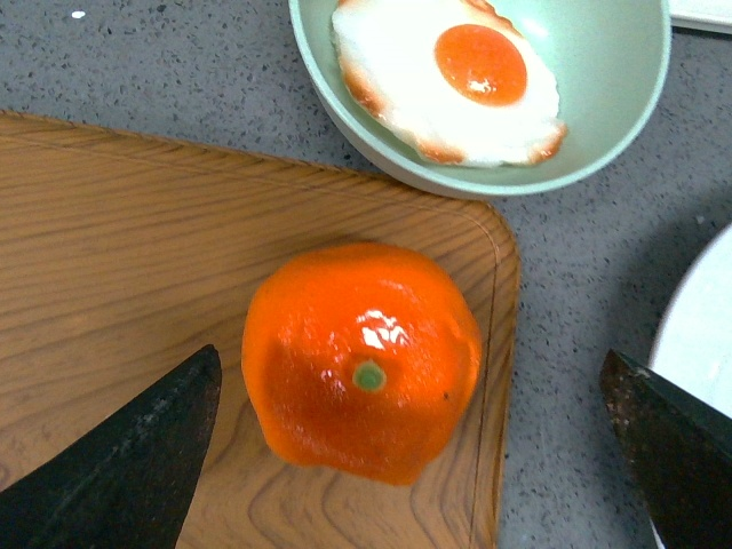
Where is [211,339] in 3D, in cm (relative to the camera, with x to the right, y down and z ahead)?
(-5.8, 2.2, 17.1)

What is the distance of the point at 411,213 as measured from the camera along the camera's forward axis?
189 mm

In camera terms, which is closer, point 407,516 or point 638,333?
point 407,516

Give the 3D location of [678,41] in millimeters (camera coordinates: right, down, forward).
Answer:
(166, -127, 240)

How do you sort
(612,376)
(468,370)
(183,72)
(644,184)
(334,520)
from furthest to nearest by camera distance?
(644,184)
(183,72)
(334,520)
(468,370)
(612,376)

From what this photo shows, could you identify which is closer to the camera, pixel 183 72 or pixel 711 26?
pixel 183 72

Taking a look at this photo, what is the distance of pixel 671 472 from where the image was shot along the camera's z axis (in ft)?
0.267

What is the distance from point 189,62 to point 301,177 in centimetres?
7.5

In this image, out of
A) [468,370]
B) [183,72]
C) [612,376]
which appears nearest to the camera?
[612,376]

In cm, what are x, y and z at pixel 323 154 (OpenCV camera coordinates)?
(-1.9, -5.6, 20.3)

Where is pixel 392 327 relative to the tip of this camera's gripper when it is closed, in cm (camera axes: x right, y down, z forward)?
(-0.3, -0.6, 2.0)

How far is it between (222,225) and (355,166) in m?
0.065

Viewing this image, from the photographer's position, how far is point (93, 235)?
17.1 centimetres

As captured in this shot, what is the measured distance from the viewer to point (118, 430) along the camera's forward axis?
7.2 centimetres

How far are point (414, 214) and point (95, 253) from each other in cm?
12.4

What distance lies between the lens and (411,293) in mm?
126

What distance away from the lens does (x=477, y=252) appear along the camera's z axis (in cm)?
19.1

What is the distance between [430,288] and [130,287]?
11.3cm

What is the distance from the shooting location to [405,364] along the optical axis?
121mm

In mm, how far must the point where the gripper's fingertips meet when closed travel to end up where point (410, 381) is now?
20

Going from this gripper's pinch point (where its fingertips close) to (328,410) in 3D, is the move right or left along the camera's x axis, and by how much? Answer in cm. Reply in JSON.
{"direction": "left", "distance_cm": 2.0}

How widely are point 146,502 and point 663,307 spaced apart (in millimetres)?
225

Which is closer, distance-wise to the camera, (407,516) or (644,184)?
(407,516)

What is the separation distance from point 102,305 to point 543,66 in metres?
0.207

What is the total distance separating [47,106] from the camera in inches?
7.30

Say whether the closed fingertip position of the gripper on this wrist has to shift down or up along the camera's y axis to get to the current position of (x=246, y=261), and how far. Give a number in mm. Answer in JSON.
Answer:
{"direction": "up", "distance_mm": 26}

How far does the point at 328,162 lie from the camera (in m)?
0.203
